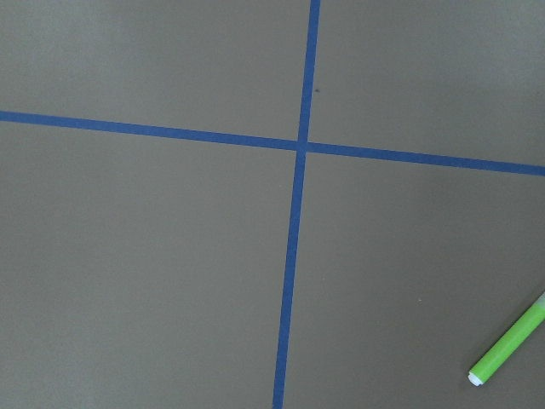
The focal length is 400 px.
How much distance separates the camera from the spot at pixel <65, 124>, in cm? Its depth is about 39.8 centimeters.
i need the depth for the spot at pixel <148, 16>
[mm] Roughly 406 millimeters.
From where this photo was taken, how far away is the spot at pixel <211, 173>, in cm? It's 39.7 centimeters away.
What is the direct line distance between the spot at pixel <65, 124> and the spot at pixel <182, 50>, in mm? 139 millimeters or so.
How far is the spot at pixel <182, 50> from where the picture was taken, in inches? Estimated at 15.9 inches.
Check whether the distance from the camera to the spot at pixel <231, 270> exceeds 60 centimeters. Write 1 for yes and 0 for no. 0
